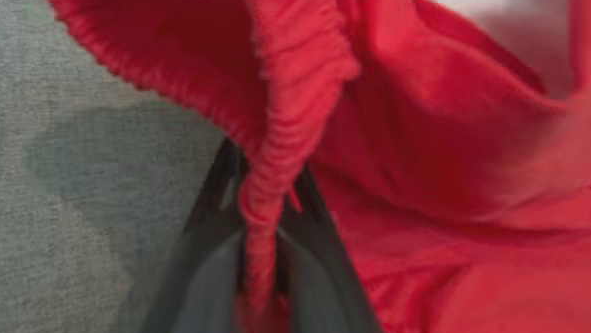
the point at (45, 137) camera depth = 5.1 inches
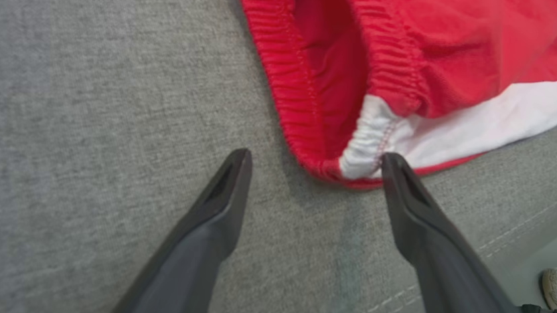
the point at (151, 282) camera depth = 2.6 inches
